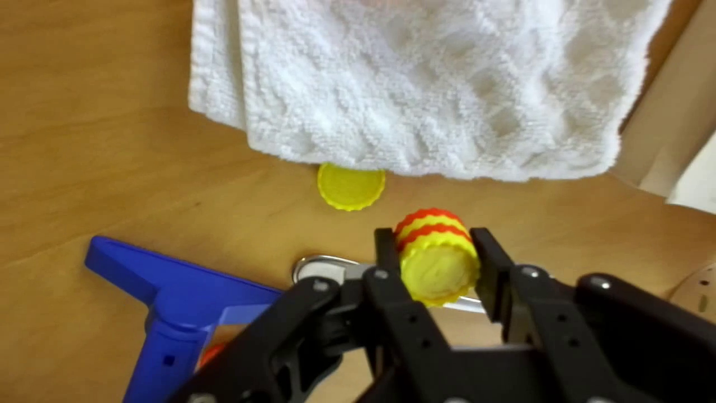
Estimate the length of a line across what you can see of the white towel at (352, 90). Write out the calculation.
True size ≈ 17.1 cm
Endpoints: (189, 90), (639, 90)
Apparent size = 639 - 189 = 450 px
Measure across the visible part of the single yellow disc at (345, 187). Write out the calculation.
True size ≈ 3.1 cm
Endpoints: (317, 184), (381, 193)
Apparent size = √((381 - 317)² + (193 - 184)²) = 65 px
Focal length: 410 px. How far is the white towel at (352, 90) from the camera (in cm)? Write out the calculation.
Distance from the camera = focal length × true size / apparent size = 410 × 17.1 / 450 = 15.6 cm
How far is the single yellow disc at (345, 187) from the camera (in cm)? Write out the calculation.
Distance from the camera = focal length × true size / apparent size = 410 × 3.1 / 65 = 19.6 cm
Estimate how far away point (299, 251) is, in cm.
21.4
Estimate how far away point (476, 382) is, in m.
0.084
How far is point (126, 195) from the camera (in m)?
0.187
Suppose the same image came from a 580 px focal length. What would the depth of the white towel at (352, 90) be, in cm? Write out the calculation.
Distance from the camera = focal length × true size / apparent size = 580 × 17.1 / 450 = 22.0 cm
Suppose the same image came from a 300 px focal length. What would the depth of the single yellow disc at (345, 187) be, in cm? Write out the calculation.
Distance from the camera = focal length × true size / apparent size = 300 × 3.1 / 65 = 14.3 cm
